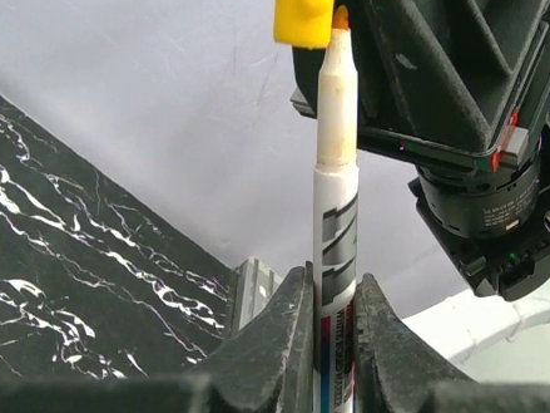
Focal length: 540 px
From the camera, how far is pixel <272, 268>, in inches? Close to 29.6 in.
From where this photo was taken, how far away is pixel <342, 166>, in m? I'd estimate 0.115 m.
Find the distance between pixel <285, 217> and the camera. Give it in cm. It's about 71.4 cm away.
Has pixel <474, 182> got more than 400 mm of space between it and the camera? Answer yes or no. no
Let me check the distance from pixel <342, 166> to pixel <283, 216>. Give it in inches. Close to 23.5 in.
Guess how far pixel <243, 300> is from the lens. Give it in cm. 67.1 cm or so.
